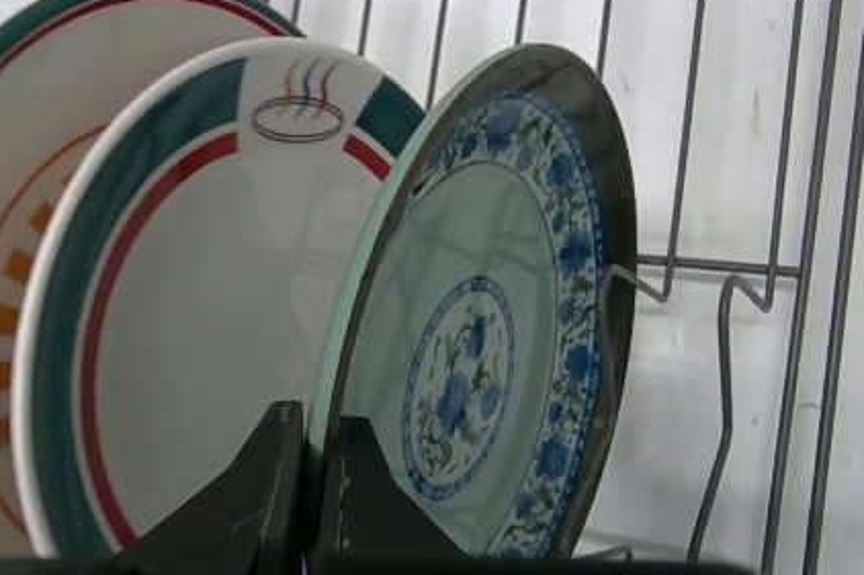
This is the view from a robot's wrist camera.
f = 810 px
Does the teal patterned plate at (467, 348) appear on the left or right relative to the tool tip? right
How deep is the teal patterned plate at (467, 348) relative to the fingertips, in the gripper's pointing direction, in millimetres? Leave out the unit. 39
